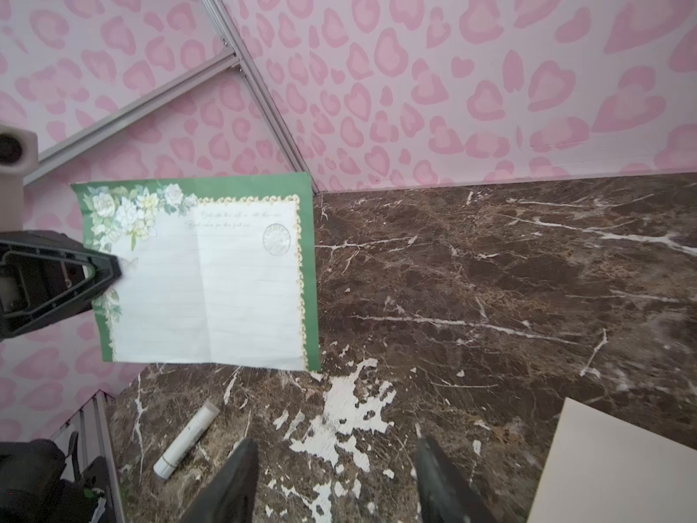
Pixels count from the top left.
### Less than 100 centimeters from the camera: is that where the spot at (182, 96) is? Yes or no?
yes

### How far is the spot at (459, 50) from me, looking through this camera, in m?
0.476 meters

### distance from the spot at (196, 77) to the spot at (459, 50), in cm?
57.8 centimeters

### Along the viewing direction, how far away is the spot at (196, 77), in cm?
67.4 centimeters

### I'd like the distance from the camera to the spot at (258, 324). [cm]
20.2 centimeters

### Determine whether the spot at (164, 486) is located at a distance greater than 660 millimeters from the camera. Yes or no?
no

